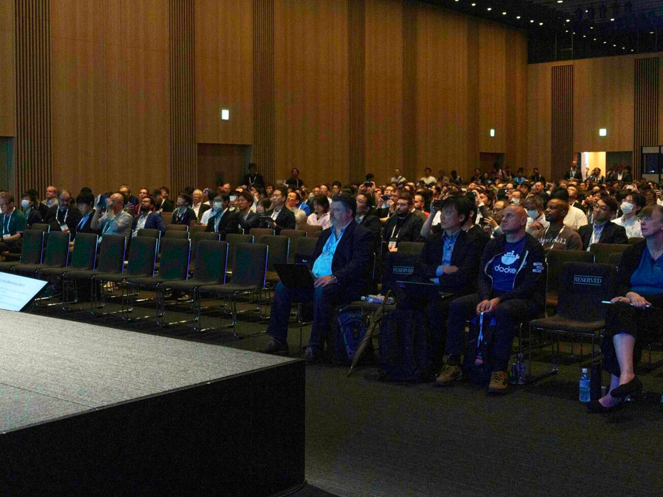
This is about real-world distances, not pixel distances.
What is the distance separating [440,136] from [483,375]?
18174 millimetres

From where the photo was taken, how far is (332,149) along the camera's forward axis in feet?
64.6

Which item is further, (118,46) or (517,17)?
(517,17)

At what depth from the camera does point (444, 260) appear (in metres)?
6.14

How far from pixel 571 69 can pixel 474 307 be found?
22518 millimetres

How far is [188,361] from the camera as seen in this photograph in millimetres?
3420

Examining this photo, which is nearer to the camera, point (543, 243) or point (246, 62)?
point (543, 243)

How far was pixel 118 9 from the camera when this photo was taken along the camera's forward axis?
14867mm

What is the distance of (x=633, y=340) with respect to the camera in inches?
204

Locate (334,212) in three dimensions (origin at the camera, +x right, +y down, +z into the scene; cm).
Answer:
(2, -29, 650)

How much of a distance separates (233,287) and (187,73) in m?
9.88

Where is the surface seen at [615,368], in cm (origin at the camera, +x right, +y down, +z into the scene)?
(171, 72, 527)

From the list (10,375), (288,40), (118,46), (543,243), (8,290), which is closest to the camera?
(10,375)

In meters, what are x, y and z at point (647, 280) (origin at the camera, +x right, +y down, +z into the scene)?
(2.02, 0.20, 5.57)

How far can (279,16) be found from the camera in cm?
1811

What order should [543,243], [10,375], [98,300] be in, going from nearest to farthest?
[10,375], [543,243], [98,300]

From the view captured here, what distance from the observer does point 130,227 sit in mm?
9415

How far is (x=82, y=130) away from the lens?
47.3 ft

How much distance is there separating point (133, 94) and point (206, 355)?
12.5 metres

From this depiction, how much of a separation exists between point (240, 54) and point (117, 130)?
362 cm

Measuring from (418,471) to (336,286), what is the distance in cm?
250

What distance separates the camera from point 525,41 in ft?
88.8

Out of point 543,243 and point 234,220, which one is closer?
point 543,243
